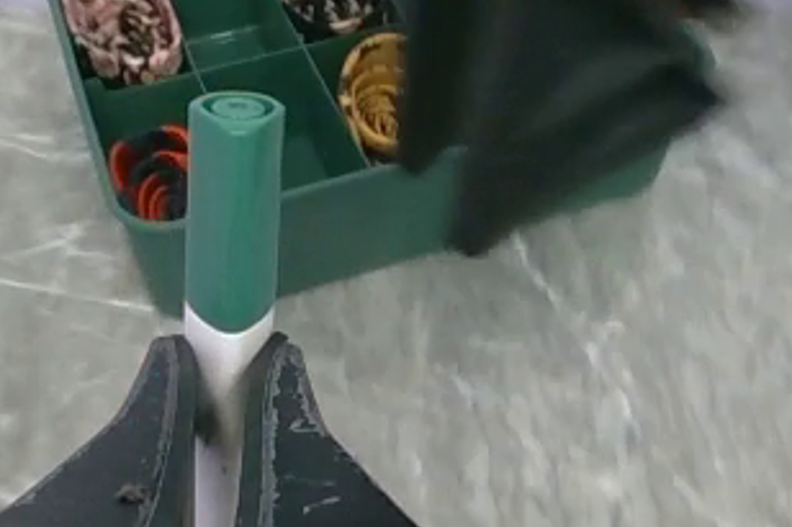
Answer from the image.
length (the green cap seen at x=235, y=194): 3 centimeters
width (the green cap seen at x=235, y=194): 1 centimeter
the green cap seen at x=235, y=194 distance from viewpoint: 12 centimeters
